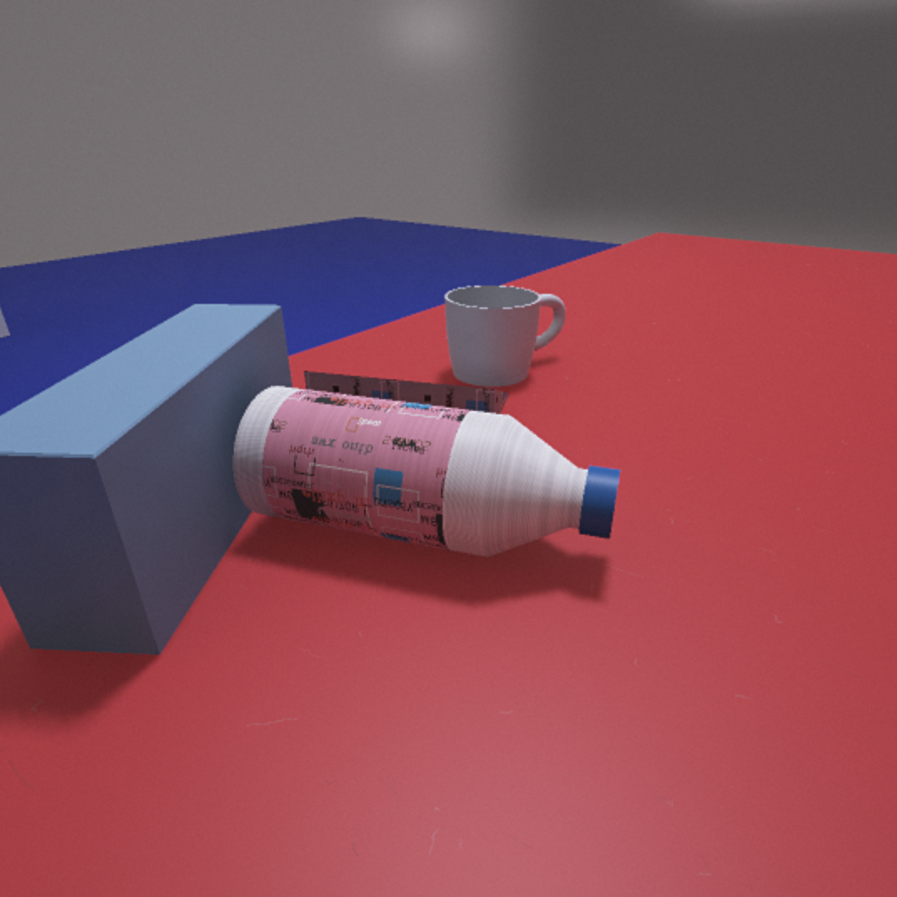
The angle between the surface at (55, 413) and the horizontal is 0 degrees.
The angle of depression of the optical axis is 27 degrees.
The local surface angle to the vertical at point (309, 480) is 12 degrees.
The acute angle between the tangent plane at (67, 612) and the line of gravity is 0 degrees.
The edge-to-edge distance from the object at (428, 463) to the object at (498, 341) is 16 cm.
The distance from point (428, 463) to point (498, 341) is 22 cm.
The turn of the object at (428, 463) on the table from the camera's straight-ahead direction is 72 degrees.
